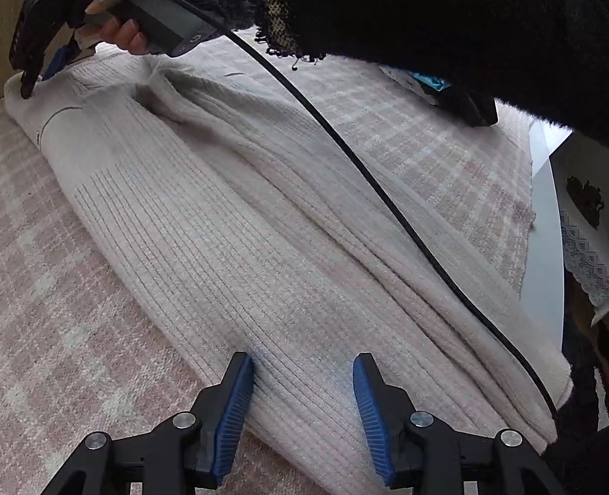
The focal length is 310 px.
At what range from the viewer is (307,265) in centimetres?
14.3

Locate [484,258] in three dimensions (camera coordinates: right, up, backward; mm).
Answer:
(126, -4, -190)

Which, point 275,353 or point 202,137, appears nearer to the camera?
point 275,353

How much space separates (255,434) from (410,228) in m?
0.14

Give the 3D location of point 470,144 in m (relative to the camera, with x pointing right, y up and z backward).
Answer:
(0.205, 0.134, -0.332)

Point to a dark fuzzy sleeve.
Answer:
(459, 6)

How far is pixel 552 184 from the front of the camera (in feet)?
1.30

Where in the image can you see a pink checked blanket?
[8,322]

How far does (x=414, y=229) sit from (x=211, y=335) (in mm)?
133

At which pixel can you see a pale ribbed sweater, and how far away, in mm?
[228,221], 146 mm

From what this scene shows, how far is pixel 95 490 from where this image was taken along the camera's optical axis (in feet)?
0.13

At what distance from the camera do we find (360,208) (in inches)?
7.01

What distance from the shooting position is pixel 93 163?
0.15m

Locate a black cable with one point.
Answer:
[359,161]

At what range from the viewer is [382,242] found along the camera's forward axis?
163 millimetres

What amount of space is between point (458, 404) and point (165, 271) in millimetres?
149

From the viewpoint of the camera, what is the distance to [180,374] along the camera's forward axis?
0.373 ft

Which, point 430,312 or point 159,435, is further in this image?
point 430,312

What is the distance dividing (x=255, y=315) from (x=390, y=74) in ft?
1.37

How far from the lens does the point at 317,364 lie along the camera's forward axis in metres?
0.12

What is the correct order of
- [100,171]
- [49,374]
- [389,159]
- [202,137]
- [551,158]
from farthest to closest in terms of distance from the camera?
[551,158] → [389,159] → [202,137] → [100,171] → [49,374]
